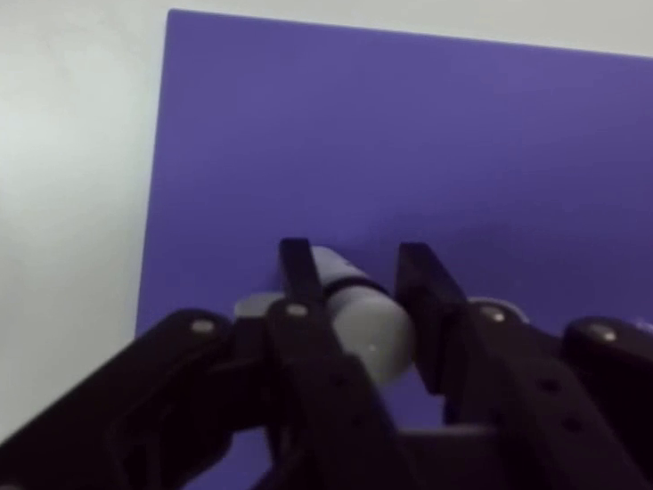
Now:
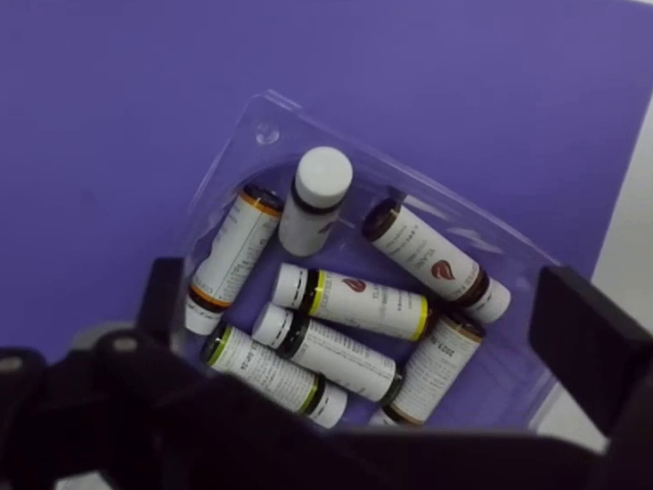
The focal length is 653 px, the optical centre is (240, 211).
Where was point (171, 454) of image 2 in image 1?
on the gripper
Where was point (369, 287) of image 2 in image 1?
out of view
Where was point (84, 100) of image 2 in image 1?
hidden
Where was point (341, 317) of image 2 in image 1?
out of view
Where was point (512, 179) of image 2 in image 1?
out of view
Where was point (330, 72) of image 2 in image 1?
[640, 249]
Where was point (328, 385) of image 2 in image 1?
out of view
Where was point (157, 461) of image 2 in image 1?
on the gripper
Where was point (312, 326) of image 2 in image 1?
out of view
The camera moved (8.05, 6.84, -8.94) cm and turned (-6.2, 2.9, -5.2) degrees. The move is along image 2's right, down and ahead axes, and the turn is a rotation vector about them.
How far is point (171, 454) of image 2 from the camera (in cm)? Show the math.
Same point in image 1: it moves with the camera, so can't triangulate
Depth ~ 9.6 cm
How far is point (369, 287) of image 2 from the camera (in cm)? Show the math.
Same point in image 1: out of view, so can't triangulate
Depth ~ 32.3 cm
